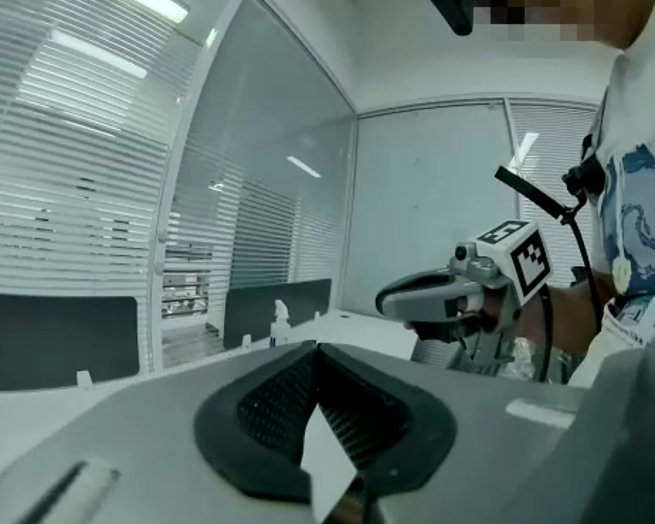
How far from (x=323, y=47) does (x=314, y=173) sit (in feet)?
3.328

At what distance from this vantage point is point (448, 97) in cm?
112.9

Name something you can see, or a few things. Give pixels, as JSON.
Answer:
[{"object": "dark panel", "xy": [4, 334]}]

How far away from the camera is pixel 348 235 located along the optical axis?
1.559 m

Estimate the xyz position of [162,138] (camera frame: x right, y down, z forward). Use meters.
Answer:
(-0.513, -0.378, 0.493)

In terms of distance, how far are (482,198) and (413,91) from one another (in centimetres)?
95.9

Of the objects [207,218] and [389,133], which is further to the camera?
[389,133]

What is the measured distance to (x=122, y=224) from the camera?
0.450 metres

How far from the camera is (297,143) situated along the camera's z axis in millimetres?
1028

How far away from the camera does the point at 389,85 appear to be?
1354mm

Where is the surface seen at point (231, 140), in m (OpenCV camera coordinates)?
(-0.376, -0.474, 0.716)

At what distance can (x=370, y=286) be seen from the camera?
58.93 inches

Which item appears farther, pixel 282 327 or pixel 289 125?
pixel 289 125

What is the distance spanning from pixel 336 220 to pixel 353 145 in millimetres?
644

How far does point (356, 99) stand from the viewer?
58.74 inches

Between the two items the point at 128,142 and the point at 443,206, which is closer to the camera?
the point at 128,142

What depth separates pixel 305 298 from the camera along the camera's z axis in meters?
1.186

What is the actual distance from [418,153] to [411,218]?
1.515 feet
